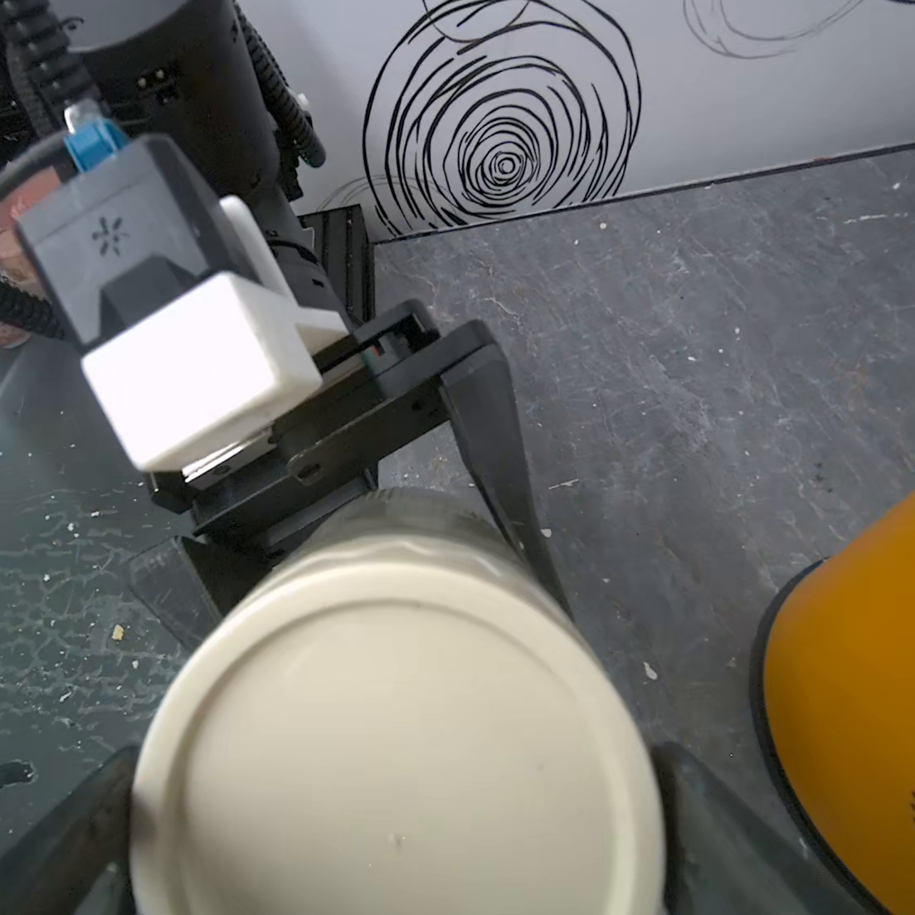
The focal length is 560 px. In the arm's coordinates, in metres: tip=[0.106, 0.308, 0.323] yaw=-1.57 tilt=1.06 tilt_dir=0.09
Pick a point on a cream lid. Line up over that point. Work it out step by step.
Cream lid: at (398, 717)
Spot straight below the gripper: (405, 770)
Error right in the image ≈ 0.002 m
Error up in the image ≈ 0.004 m
Image right, in the arm's axes = (cos(yaw), sin(yaw)) = (cos(-1.57), sin(-1.57)) = (0.001, -1.000)
Image up, in the arm's axes = (-sin(yaw), cos(yaw)) = (1.000, 0.001)
Move = error right × image right + error up × image up = 0.002 × (0.001, -1.000) + 0.004 × (1.000, 0.001) = (0.004, -0.002) m
New position = tip + move = (0.106, 0.308) + (0.004, -0.002) = (0.110, 0.306) m
Distance to move = √(0.004² + (-0.002)²) = 0.004 m
Lined up before the move (within 0.02 m)? 0.004 < 0.02, so yes
